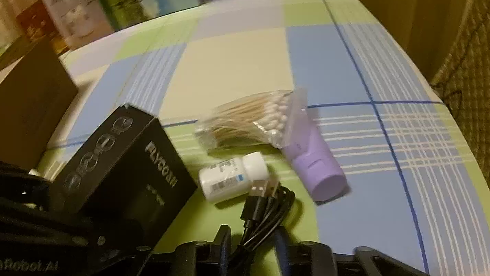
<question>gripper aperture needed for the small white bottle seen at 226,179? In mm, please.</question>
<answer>I'd put it at 26 mm.</answer>
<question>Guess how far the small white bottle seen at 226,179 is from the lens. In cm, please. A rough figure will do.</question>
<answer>It's roughly 18 cm from the lens.</answer>
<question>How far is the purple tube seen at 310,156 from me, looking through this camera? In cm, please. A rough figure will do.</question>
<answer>17 cm.</answer>
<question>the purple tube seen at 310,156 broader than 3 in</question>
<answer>no</answer>
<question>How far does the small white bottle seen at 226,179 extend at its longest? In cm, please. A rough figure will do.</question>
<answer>Estimated 5 cm.</answer>
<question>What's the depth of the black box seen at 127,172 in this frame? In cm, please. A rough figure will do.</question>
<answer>The depth is 15 cm.</answer>
